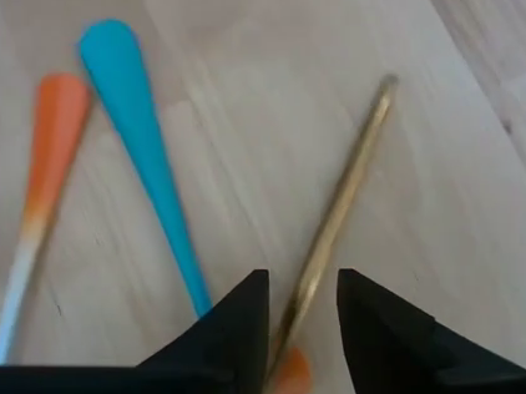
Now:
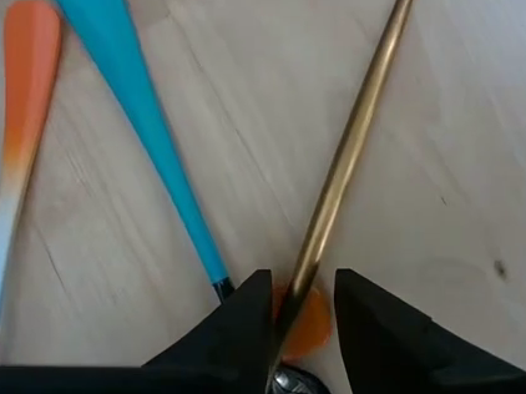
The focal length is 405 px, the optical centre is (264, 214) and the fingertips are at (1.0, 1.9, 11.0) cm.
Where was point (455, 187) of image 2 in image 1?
[426, 266]
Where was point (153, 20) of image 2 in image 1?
[173, 101]
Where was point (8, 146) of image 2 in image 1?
[29, 200]
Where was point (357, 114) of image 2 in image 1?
[344, 183]
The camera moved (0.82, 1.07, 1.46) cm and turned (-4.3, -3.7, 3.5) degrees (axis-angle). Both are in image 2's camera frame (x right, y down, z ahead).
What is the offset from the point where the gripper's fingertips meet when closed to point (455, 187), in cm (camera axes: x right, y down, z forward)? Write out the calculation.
Match in image 1: (426, 266)
Lens distortion: small
Corrected for the turn = (426, 266) rotated by (4.3, 3.7, -3.5) degrees = (458, 225)
Disparity in y = 225 - 187 = 38 px
Pixels from centre = 225 - 214 = 11 px
Depth = (focal length × move down - pixels from centre × move ahead) / disparity = (405 × 1.07 - 11 × 1.46) / 38 = (433.35 - 16.06) / 38 = 417.29 / 38 = 11.0 cm
Right of the camera = (x - centre x) × depth / focal length = (455 - 264) × 11.0 / 405 = 5.2 cm
Down from the camera = (y - centre y) × depth / focal length = (187 - 214) × 11.0 / 405 = -0.7 cm
From the fingertips = (right, down, depth) - fingertips = (5.2, -0.7, 11.0) - (1.0, 1.9, 11.0) = (4.2, -2.6, 0.0) cm
Between the fingers? no
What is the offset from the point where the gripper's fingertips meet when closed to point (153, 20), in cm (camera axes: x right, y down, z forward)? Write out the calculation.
Match in image 1: (173, 101)
Lens distortion: small
Corrected for the turn = (173, 101) rotated by (4.3, 3.7, -3.5) degrees = (191, 74)
Disparity in y = 74 - 20 = 54 px
Pixels from centre = 74 - 214 = -140 px
Depth = (focal length × move down - pixels from centre × move ahead) / disparity = (405 × 1.07 - (-140) × 1.46) / 54 = (433.35 - (-204.4)) / 54 = 637.75 / 54 = 11.8 cm
Right of the camera = (x - centre x) × depth / focal length = (153 - 264) × 11.8 / 405 = -3.2 cm
Down from the camera = (y - centre y) × depth / focal length = (20 - 214) × 11.8 / 405 = -5.7 cm
From the fingertips = (right, down, depth) - fingertips = (-3.2, -5.7, 11.8) - (1.0, 1.9, 11.0) = (-4.2, -7.6, 0.8) cm
Between the fingers? no
